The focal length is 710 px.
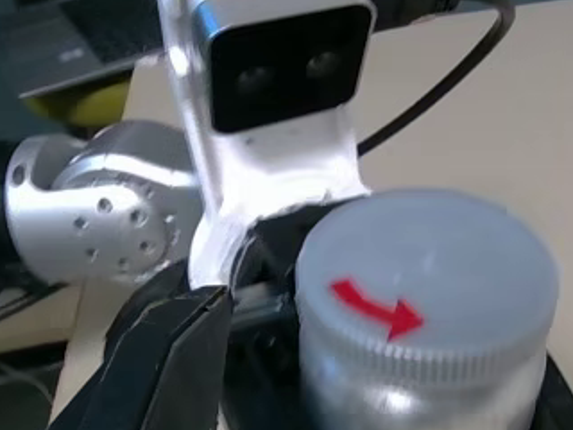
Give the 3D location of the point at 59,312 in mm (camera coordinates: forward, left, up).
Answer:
(1590, 484, -214)

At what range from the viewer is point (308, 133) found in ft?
0.74

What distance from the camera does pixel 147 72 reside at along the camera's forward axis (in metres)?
0.73

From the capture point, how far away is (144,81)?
2.318ft

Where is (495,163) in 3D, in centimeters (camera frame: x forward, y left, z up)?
(50.7, -15.3, 3.8)

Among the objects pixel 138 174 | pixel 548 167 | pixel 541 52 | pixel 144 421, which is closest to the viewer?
pixel 144 421

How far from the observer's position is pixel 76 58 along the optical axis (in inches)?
31.66

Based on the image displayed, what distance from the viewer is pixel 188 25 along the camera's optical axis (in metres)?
0.19

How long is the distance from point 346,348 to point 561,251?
308mm

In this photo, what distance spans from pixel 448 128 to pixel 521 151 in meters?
0.07

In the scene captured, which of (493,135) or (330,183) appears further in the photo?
(493,135)

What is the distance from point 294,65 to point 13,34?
79.5 centimetres

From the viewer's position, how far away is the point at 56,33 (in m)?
0.89

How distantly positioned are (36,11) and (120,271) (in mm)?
761

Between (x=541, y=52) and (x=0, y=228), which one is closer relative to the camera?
(x=0, y=228)

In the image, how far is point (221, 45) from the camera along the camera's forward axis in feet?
0.59

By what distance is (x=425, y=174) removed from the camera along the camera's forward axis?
1.672ft
